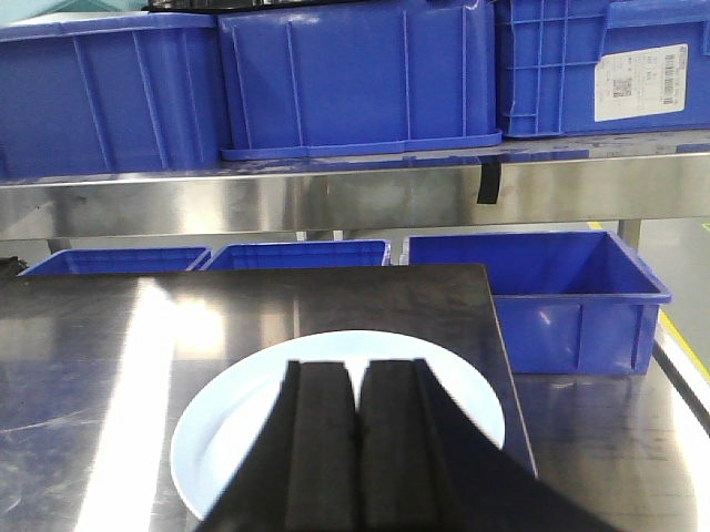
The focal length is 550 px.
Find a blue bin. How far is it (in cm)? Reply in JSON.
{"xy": [578, 298], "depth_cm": 99.3}
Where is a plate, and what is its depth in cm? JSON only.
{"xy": [217, 427], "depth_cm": 34.1}
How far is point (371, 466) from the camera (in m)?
0.084
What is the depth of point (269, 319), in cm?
47.2
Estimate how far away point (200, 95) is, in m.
0.604
